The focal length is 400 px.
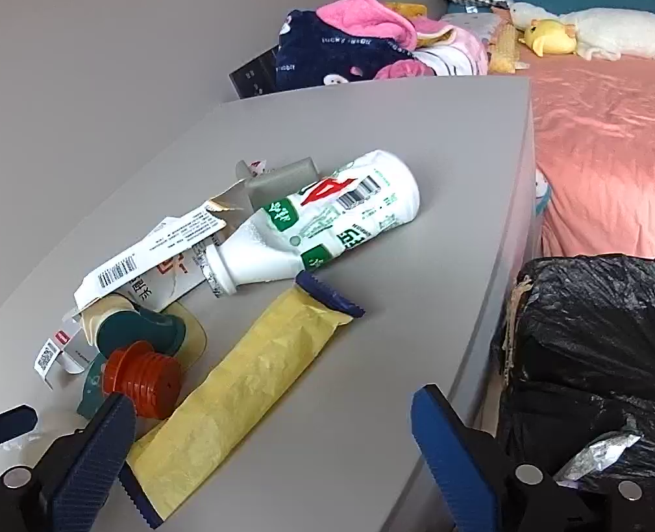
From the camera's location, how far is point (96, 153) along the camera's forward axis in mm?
472

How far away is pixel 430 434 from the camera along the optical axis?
96mm

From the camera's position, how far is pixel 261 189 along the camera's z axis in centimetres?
29.8

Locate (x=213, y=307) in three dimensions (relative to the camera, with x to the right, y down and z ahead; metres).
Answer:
(-0.075, 0.027, 0.255)

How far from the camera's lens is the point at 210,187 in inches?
15.54

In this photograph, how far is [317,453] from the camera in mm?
163

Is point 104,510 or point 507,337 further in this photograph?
point 507,337

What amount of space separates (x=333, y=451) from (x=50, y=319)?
0.309m

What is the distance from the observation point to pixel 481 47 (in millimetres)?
935

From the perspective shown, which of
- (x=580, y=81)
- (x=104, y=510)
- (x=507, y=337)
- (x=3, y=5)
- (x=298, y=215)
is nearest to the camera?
(x=104, y=510)

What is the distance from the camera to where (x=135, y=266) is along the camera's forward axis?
219 mm

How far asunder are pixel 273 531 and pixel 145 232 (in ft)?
1.047

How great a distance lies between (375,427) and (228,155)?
367 mm

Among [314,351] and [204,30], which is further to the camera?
[204,30]

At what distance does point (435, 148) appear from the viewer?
31.7cm

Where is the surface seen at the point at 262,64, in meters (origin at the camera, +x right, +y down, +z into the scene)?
(-0.113, -0.390, 0.694)

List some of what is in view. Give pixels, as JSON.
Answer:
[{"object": "black-lined bin", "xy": [648, 346]}]

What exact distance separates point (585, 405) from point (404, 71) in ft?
1.639
